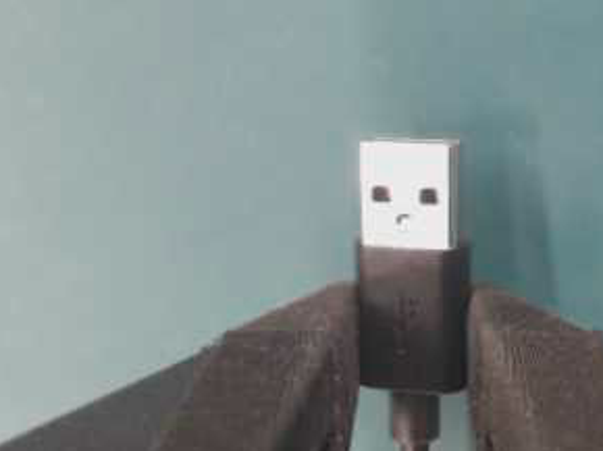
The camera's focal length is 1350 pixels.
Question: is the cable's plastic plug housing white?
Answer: No, the plug housing is black.

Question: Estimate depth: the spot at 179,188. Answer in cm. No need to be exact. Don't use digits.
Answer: Eighteen centimetres.

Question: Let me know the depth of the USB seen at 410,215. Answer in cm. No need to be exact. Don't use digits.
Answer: Sixteen centimetres.

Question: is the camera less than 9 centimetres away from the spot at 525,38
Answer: No.

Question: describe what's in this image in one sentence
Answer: A USB connector on a dark cable sits between two dark gripper fingers, against a plain blue-green background.

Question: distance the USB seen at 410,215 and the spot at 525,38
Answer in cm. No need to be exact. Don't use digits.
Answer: Three centimetres.

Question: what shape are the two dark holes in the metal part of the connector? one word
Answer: Square

